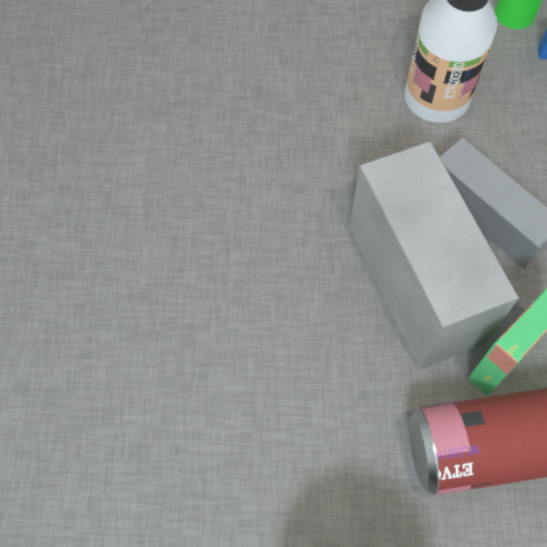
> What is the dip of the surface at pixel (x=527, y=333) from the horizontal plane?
~0°
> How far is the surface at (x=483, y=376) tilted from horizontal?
~90°
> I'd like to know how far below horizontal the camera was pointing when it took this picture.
~66°
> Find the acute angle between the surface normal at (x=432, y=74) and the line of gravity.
~90°
